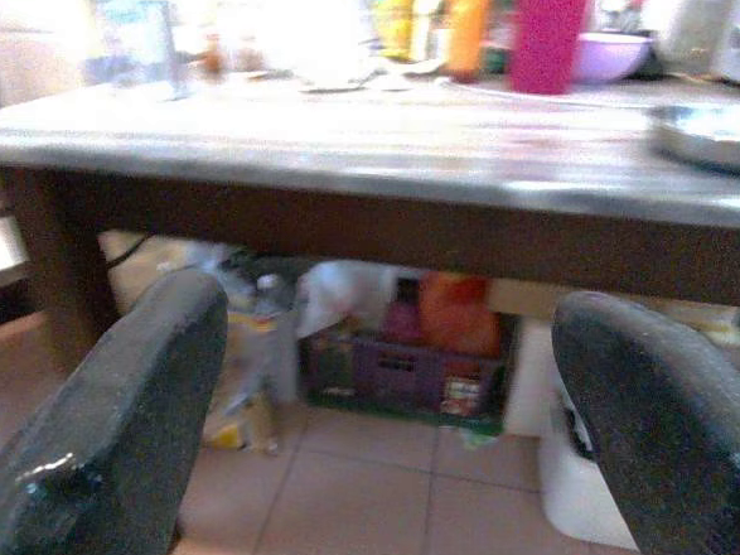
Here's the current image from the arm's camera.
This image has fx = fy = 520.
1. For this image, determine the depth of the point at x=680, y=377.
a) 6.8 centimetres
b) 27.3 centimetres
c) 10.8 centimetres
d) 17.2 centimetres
a)
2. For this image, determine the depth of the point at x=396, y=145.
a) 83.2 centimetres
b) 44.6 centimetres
b)
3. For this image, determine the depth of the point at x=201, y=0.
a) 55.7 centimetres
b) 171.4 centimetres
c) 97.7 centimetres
c)
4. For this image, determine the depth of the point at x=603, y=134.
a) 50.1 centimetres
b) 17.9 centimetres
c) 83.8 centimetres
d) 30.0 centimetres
a)
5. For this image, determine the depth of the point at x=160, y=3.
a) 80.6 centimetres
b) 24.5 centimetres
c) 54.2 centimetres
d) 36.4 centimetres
c)
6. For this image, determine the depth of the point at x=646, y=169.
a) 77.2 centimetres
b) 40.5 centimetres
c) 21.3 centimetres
b)
